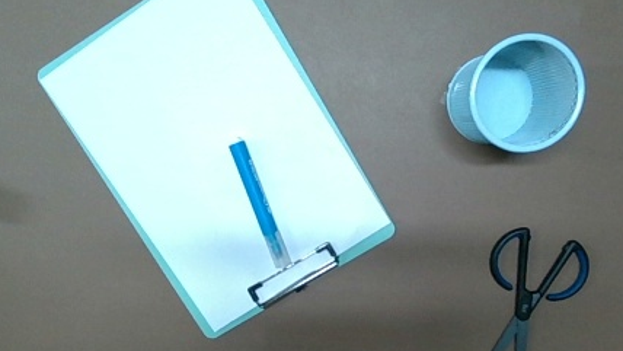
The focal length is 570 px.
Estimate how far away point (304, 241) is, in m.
0.557
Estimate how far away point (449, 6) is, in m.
0.517
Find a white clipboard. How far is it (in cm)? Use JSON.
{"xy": [194, 72], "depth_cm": 53.0}
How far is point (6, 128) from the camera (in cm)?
54.4
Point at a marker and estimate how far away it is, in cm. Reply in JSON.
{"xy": [239, 149], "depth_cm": 52.9}
